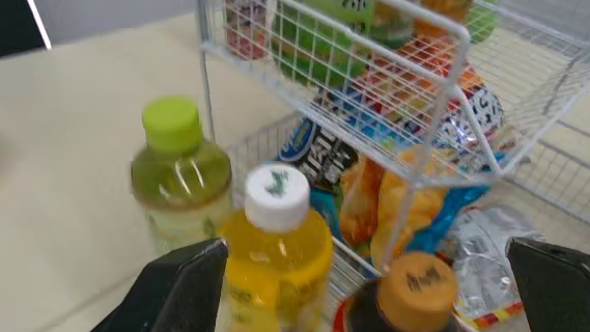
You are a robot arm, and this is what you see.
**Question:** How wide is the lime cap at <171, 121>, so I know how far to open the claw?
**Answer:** About 27 mm.

